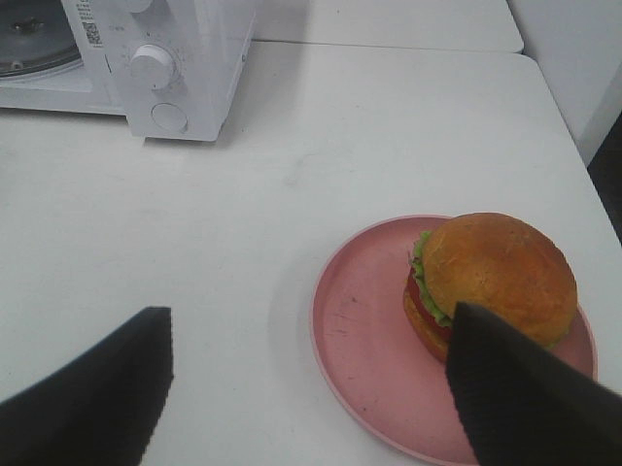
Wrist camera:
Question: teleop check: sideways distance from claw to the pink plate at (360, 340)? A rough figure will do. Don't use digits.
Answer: Right four centimetres

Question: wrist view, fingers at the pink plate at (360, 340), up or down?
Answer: Down

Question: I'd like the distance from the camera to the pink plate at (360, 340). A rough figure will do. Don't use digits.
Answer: Thirty-eight centimetres

